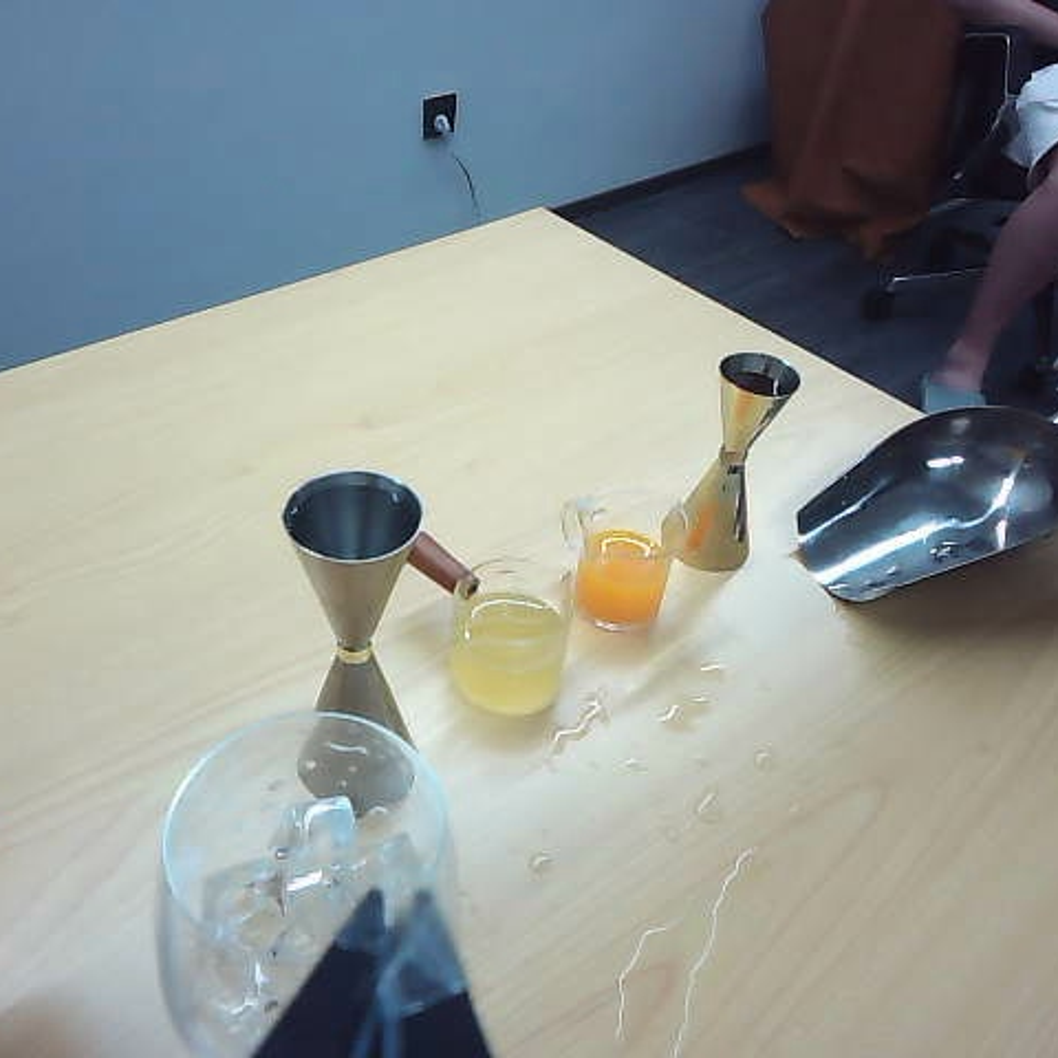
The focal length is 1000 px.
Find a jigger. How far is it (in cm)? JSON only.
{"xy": [759, 380], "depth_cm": 54.1}
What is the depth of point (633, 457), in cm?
68.2
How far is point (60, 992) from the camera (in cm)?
39.2
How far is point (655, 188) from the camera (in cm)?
294.4
